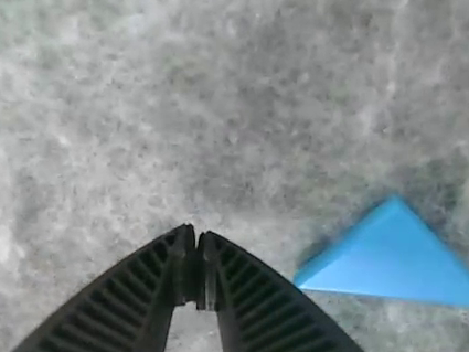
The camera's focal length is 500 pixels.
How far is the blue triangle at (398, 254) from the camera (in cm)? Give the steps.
Physical size ≈ 2.4 cm
Opposite edges: (393, 298), (404, 202)
Apparent size = √((404 − 393)² + (298 − 202)²) = 97 px
Distance from the camera = focal length × physical size / apparent size = 500 × 2.4 / 97 = 12.4 cm
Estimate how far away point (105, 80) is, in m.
0.129
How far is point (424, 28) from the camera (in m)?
0.115
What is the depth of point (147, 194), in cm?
13.4
